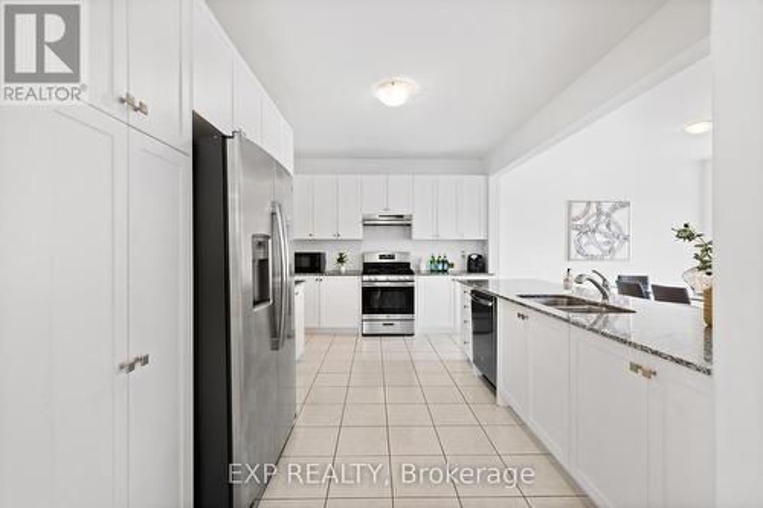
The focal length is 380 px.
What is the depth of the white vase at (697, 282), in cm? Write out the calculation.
Edges: (682, 276), (712, 276)
Actual size ≈ 14.0 cm
Size in the image = 712 − 682 = 30 px
Depth = focal length × actual size ÷ size in the image = 380 × 14.0 ÷ 30 = 177.3 cm
